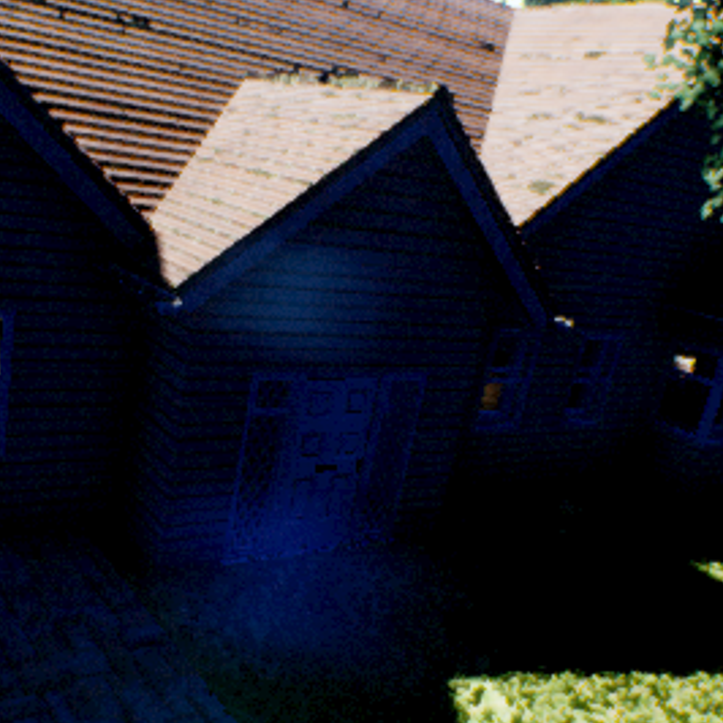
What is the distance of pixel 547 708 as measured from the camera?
820 centimetres

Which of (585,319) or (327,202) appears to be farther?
(585,319)

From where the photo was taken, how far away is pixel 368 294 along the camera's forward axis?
9.87 metres

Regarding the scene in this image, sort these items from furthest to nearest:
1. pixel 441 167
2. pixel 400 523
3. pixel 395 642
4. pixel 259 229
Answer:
pixel 400 523, pixel 441 167, pixel 395 642, pixel 259 229

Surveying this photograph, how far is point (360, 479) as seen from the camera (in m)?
10.6

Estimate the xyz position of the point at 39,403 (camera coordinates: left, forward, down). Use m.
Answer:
(3.49, 9.05, 0.47)

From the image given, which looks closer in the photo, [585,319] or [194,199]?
[194,199]

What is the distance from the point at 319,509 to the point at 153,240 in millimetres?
3825

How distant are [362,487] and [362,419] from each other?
0.90m

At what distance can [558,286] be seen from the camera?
44.5 feet

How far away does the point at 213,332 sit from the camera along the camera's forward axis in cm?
878

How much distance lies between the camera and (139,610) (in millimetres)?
8359

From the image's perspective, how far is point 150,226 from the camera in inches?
344

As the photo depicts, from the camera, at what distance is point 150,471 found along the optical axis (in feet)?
30.7

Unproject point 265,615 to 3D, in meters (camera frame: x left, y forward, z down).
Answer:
(1.03, 8.77, 2.64)

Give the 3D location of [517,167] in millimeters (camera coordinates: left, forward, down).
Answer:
(-2203, 13165, -2782)

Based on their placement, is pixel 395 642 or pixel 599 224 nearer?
pixel 395 642

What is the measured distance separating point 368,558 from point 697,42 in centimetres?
690

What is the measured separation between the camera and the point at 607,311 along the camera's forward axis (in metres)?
14.5

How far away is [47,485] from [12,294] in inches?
87.0

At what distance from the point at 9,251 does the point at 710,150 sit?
444 inches

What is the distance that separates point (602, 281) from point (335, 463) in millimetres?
6046

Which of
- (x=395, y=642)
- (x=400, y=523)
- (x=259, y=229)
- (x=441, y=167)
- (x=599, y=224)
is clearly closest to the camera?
(x=259, y=229)
